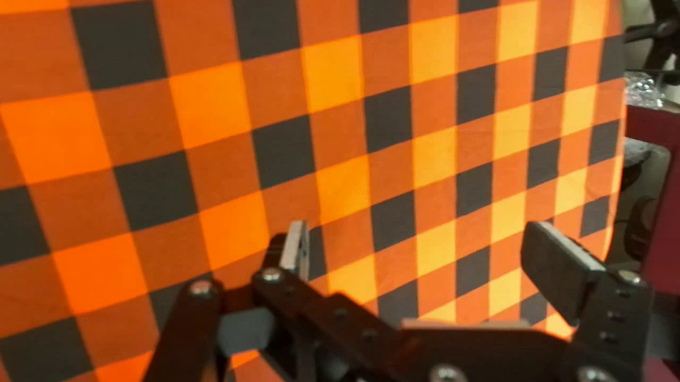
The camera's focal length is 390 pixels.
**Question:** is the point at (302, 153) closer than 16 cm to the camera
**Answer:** No.

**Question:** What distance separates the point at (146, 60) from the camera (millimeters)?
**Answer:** 212 mm.

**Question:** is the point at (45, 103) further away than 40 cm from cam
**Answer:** No.

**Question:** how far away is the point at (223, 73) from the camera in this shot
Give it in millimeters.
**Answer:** 229 mm.

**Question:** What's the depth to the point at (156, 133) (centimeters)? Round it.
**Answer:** 22 cm.

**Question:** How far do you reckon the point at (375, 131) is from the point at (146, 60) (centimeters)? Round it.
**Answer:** 15 cm.

